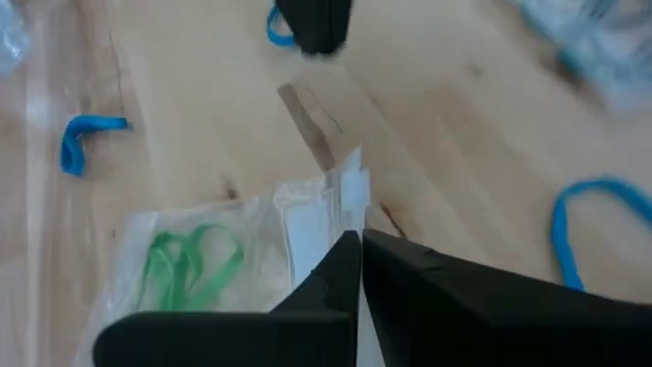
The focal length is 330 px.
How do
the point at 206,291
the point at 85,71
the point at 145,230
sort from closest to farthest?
the point at 206,291
the point at 145,230
the point at 85,71

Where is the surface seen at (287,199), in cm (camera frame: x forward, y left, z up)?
(17.3, 2.1, -0.7)

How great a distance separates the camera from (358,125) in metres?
0.183

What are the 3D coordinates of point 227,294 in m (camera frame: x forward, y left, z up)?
(0.158, 0.048, -0.052)

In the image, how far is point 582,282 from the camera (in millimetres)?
128

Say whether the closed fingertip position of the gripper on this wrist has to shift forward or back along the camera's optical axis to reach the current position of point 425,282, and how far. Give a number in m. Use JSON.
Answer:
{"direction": "back", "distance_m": 0.048}

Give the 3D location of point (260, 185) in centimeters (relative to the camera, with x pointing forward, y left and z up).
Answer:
(18.1, 3.7, 0.0)

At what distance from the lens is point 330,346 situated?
3.8 cm

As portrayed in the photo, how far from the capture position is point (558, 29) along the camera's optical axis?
0.182m

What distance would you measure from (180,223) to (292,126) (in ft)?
0.272

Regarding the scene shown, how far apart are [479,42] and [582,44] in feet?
0.167

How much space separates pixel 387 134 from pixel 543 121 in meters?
0.076

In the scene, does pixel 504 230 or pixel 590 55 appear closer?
pixel 504 230

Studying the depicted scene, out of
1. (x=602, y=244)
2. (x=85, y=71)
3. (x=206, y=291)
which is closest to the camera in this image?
(x=602, y=244)

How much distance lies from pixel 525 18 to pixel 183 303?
0.798 feet

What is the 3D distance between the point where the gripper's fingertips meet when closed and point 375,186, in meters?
0.061

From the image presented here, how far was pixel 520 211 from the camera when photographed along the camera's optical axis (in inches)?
5.72

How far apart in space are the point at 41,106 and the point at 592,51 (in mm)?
372

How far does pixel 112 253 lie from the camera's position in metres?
0.183

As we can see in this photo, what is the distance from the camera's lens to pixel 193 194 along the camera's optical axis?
188 mm

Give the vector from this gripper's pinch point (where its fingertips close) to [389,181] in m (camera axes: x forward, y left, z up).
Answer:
(0.056, -0.020, 0.020)

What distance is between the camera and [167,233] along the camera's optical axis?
0.591ft

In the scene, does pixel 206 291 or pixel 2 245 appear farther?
pixel 2 245

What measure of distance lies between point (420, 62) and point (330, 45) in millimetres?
117

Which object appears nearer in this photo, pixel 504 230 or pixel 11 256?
pixel 504 230

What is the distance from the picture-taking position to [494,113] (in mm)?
168

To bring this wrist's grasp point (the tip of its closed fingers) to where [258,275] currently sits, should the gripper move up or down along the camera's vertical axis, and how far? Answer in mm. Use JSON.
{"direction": "down", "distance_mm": 25}
